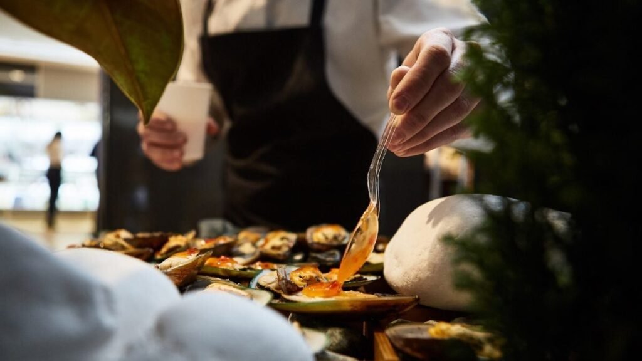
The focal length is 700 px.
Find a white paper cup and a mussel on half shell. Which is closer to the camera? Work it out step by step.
White paper cup: pixel (189, 113), depth ≈ 87.3 cm
Mussel on half shell: pixel (184, 266), depth ≈ 52.5 cm
Compare the depths: 52.5 < 87.3
Closer: mussel on half shell
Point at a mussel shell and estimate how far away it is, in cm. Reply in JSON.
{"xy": [350, 305], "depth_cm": 47.0}
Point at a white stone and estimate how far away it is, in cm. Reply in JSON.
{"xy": [429, 252], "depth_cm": 53.8}
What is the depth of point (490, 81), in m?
0.383
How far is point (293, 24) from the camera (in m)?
1.058
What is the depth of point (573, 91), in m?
0.371
